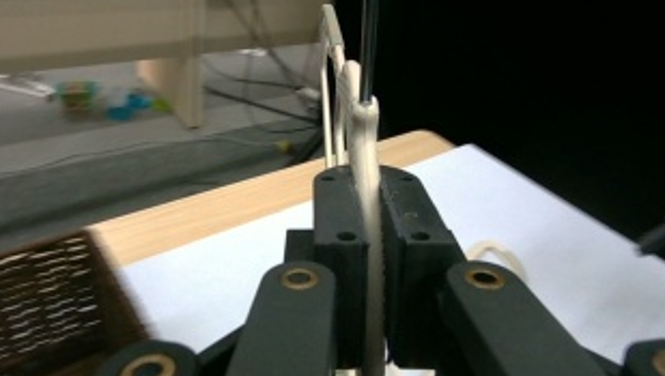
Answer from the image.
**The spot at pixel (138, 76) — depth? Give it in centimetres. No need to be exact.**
219 centimetres

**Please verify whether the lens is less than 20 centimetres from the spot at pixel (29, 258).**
no

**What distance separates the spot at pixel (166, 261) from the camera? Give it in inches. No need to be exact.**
19 inches

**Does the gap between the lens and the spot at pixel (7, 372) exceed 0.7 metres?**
no

